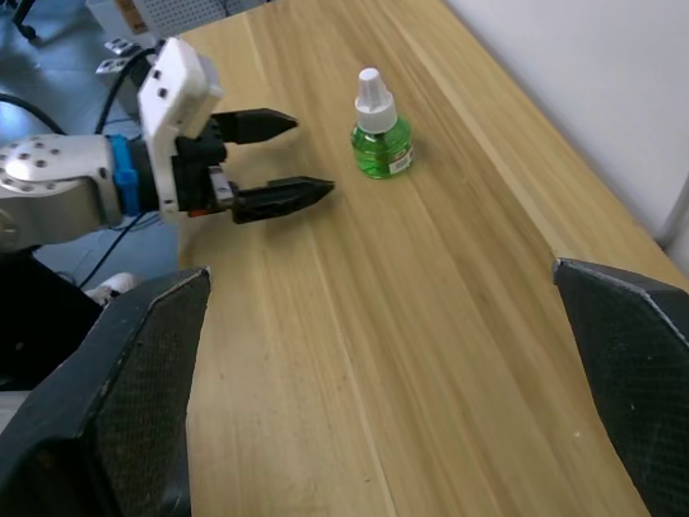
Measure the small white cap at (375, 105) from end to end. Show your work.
Actual size ≈ 4.8 cm
Edges: (370, 67), (379, 133)
Size in the image = √((379 − 370)² + (133 − 67)²) = 67 px
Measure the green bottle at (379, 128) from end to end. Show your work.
Actual size ≈ 8.4 cm
Edges: (372, 67), (386, 177)
Size in the image = √((386 − 372)² + (177 − 67)²) = 111 px
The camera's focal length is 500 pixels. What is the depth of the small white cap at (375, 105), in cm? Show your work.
Distance from the camera = focal length × actual size ÷ size in the image = 500 × 4.8 ÷ 67 = 35.8 cm
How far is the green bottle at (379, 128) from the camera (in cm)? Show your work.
Distance from the camera = focal length × actual size ÷ size in the image = 500 × 8.4 ÷ 111 = 37.8 cm
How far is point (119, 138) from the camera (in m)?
0.355
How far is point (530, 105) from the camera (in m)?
0.406
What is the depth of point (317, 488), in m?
0.268
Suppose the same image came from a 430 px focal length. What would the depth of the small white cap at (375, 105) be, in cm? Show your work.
Distance from the camera = focal length × actual size ÷ size in the image = 430 × 4.8 ÷ 67 = 30.8 cm
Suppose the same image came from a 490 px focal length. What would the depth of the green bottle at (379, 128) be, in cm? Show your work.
Distance from the camera = focal length × actual size ÷ size in the image = 490 × 8.4 ÷ 111 = 37.1 cm
